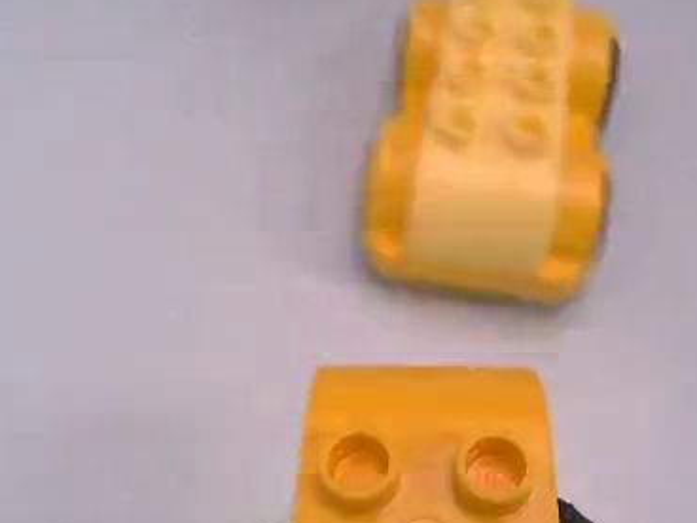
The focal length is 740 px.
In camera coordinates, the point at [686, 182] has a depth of two hundred six millimetres.
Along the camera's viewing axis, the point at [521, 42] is one hundred eighty-five millimetres out.
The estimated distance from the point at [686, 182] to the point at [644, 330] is fifty-two millimetres.
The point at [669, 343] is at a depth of one hundred seventy-nine millimetres.
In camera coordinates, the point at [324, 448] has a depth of ninety-two millimetres.
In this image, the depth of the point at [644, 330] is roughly one hundred eighty-two millimetres.
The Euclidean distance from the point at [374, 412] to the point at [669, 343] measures one hundred thirteen millimetres.
